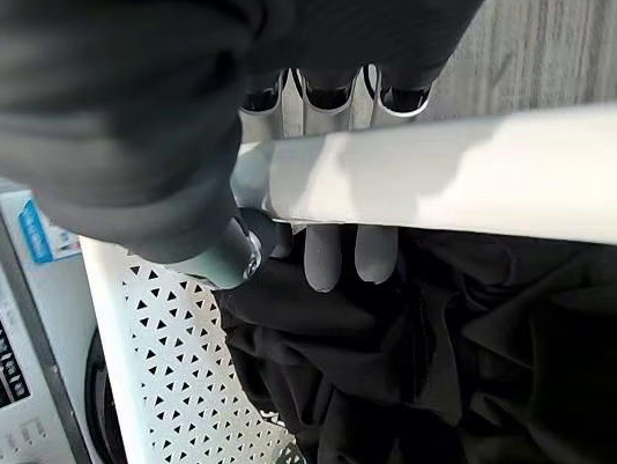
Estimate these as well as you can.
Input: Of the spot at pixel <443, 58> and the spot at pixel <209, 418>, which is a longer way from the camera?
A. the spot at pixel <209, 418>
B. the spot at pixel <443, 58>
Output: A
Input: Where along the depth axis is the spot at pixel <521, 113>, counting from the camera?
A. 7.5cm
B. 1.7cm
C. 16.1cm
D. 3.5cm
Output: A
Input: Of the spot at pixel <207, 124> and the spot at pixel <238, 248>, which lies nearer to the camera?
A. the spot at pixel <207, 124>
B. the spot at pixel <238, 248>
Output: A
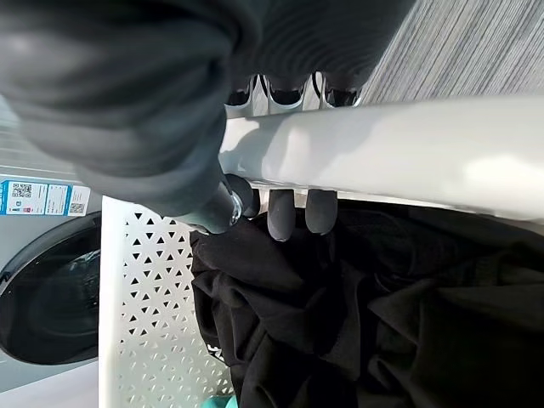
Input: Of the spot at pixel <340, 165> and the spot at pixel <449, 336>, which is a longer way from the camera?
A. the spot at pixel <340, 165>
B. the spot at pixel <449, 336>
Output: B
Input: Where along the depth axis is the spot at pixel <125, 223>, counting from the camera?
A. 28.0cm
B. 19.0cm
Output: B
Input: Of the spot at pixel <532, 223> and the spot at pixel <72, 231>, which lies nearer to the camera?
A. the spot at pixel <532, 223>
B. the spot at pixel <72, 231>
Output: A
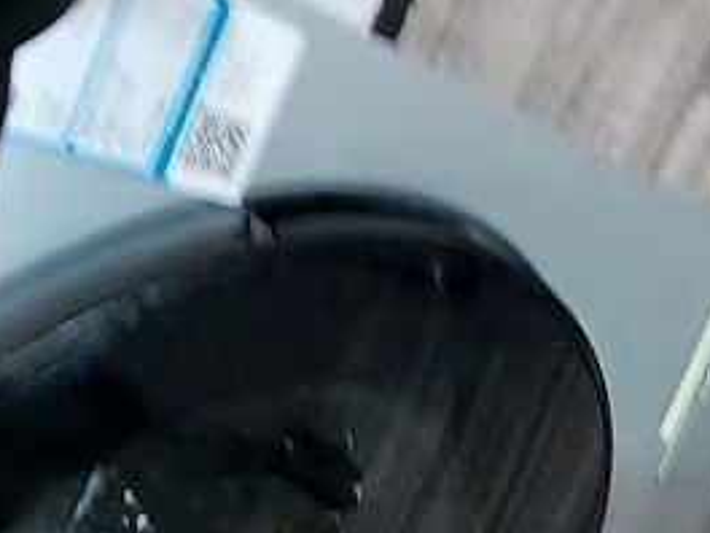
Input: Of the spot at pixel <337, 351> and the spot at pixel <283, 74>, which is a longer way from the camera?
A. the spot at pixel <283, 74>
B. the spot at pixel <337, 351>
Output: B
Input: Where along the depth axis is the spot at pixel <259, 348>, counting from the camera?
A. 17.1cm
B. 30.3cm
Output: B
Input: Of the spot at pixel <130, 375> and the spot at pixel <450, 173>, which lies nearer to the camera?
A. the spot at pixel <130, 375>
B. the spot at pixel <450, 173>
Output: A
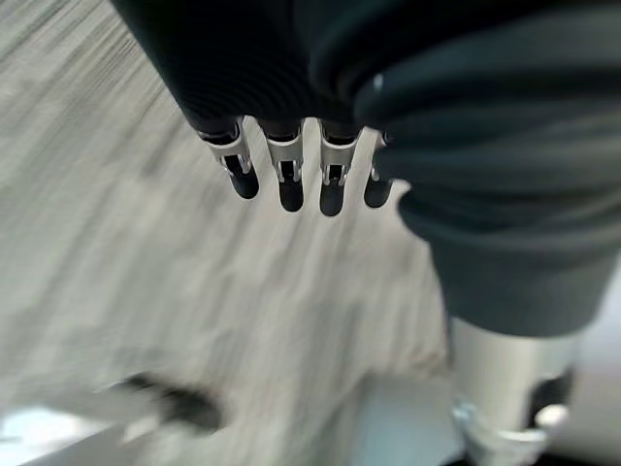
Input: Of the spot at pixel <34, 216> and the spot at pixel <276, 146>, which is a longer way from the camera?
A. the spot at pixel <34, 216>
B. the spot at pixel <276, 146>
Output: A
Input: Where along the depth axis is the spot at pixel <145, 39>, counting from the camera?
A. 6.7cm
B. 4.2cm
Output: A
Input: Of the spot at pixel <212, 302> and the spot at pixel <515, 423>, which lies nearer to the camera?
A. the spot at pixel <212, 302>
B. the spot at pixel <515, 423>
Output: B
